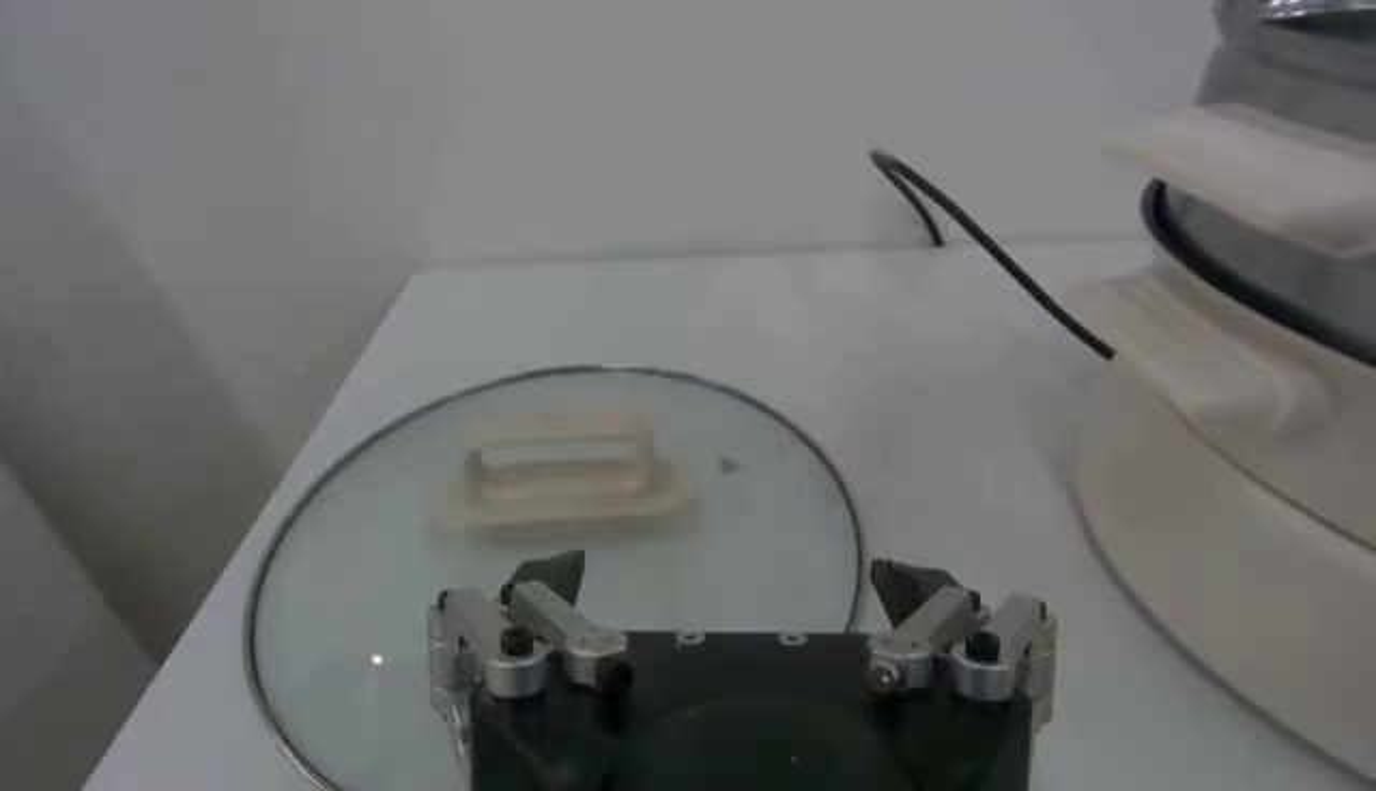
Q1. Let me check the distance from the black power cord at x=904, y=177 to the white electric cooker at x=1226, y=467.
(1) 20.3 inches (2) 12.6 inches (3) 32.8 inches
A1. 2

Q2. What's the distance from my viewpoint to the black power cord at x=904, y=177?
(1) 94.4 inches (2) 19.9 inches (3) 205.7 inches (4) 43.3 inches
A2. 2

